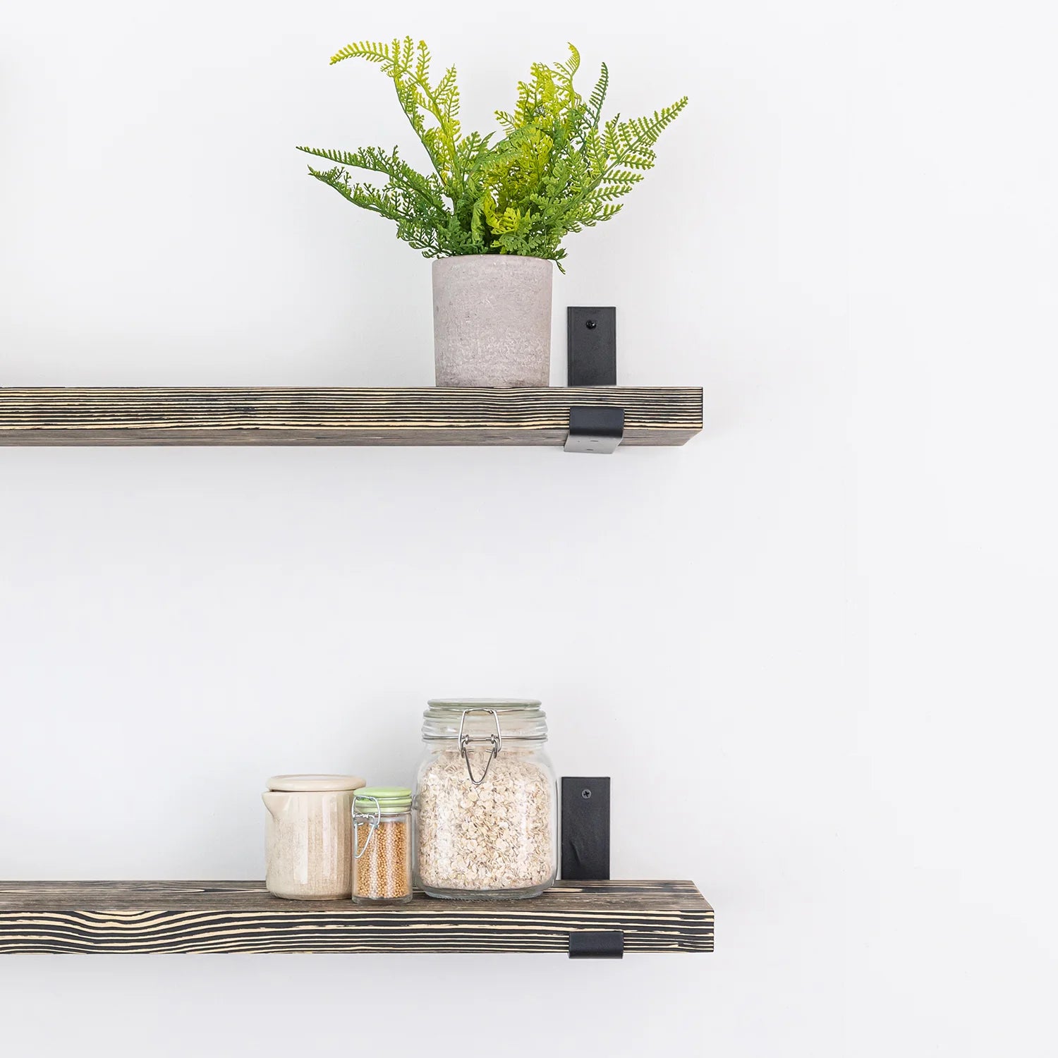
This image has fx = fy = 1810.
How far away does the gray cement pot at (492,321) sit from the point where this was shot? 1.48 meters.
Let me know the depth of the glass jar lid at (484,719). 1.50 meters.
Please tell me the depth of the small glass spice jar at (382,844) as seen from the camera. 1.46 meters.
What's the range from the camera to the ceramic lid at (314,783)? 1.48 meters.
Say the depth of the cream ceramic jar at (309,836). 1.47 meters.
